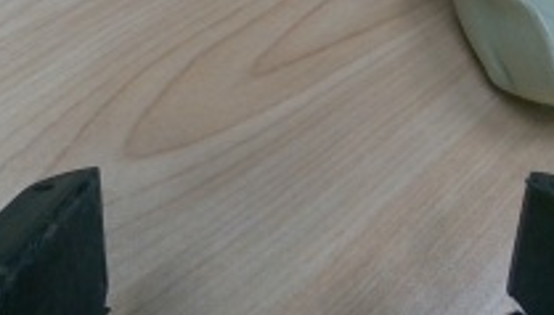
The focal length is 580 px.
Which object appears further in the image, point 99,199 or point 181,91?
point 181,91

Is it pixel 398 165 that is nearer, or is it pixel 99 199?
pixel 99 199

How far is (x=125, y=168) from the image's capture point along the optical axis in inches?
4.96

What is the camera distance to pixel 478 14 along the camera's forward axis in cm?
15.5

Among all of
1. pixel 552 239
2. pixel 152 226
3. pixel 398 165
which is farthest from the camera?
pixel 398 165

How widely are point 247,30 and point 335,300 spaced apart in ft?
0.247

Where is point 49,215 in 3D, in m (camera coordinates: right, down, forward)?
(-0.030, 0.008, 0.076)

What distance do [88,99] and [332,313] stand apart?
74 millimetres

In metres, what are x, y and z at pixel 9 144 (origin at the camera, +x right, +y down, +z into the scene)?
(-0.059, -0.003, 0.124)

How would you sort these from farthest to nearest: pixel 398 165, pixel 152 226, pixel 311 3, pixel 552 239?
1. pixel 311 3
2. pixel 398 165
3. pixel 152 226
4. pixel 552 239

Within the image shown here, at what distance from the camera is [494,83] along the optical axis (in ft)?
0.527

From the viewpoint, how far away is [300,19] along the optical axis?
160 millimetres

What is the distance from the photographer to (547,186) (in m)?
0.089

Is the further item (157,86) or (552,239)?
(157,86)

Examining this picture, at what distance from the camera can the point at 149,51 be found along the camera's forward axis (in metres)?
0.145

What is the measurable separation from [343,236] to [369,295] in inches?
0.55

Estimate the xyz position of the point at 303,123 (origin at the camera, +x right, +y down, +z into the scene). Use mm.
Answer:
(6, -8, 141)

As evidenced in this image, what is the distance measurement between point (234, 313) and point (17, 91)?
0.235 feet

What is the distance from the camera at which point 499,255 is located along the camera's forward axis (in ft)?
0.432

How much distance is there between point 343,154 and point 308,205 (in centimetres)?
1.7

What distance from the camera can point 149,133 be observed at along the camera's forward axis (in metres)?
0.132

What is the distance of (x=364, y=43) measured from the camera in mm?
160
